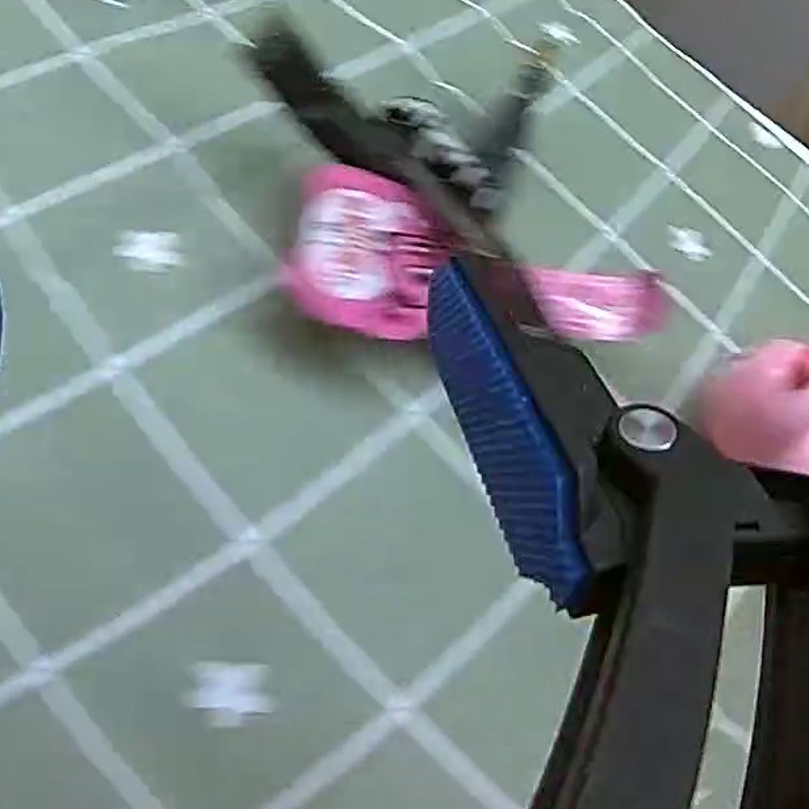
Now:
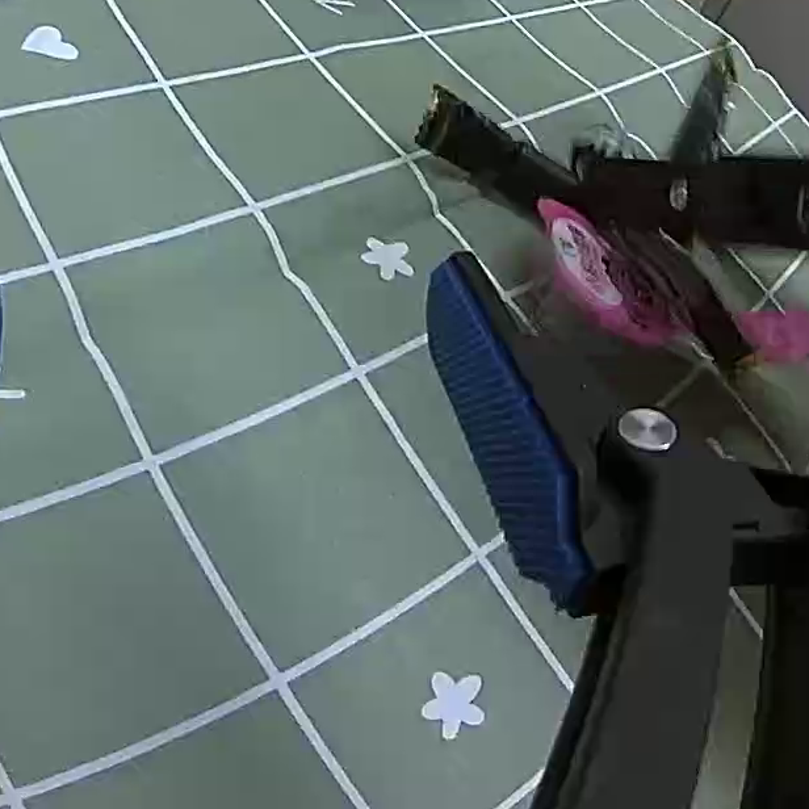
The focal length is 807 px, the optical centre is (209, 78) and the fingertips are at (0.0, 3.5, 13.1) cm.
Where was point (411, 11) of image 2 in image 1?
out of view
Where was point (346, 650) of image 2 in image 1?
[113, 639]
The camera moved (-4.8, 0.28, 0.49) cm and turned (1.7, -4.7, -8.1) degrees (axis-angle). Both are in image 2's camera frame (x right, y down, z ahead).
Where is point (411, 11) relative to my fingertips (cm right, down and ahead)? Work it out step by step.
Match in image 1: out of view, so can't triangulate
Depth ≈ 27.9 cm
Right of the camera ≈ 7.2 cm
Down from the camera ≈ -2.4 cm
Offset = (right, down, depth) − fingertips = (7.2, -2.4, 27.9) − (0.0, 3.5, 13.1) = (7.2, -5.9, 14.8) cm
Between the fingers? no
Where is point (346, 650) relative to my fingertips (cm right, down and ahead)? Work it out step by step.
Match in image 1: (113, 639)
Lens distortion: too large to triangulate
Depth ≈ 11.7 cm
Right of the camera ≈ 2.5 cm
Down from the camera ≈ 10.3 cm
Offset = (right, down, depth) − fingertips = (2.5, 10.3, 11.7) − (0.0, 3.5, 13.1) = (2.5, 6.8, -1.4) cm
Between the fingers? no
